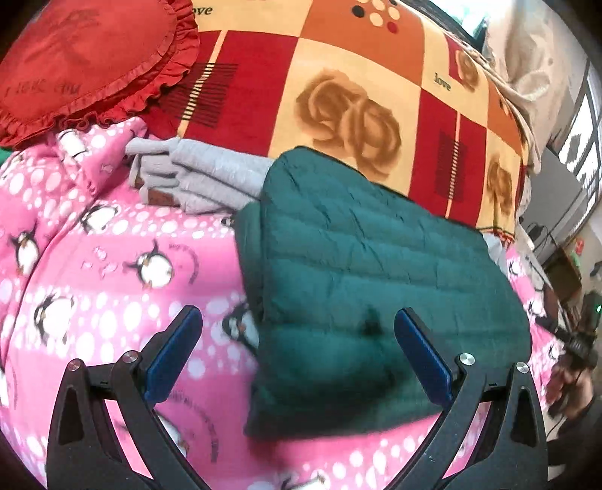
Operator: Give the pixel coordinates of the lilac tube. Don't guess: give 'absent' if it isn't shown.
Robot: absent
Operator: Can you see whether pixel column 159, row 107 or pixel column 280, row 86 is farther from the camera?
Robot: Pixel column 280, row 86.
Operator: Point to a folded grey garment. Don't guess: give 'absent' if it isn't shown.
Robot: column 203, row 176
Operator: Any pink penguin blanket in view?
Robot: Yes.
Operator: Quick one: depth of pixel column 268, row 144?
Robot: Approx. 32.3 cm.
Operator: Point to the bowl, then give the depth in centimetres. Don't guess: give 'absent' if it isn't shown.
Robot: absent
